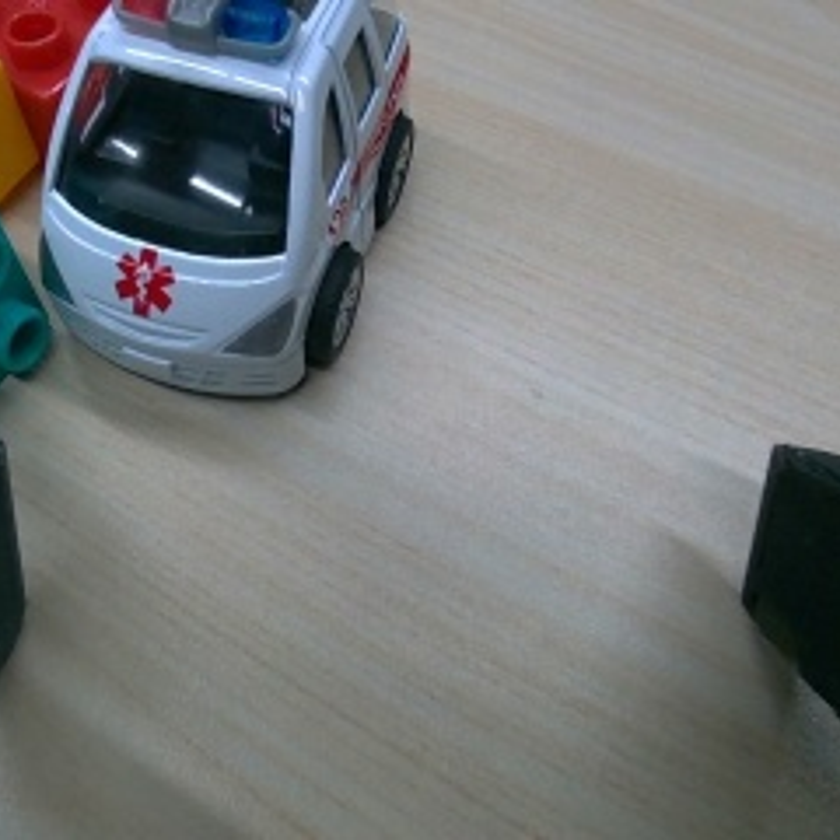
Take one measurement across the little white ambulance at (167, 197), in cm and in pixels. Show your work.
Real span ~ 5.3 cm
Edges: (43, 197), (397, 197)
Span in pixels = 397 - 43 = 354 px
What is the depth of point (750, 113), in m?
0.138
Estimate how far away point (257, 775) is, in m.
0.088
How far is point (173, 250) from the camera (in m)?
0.094
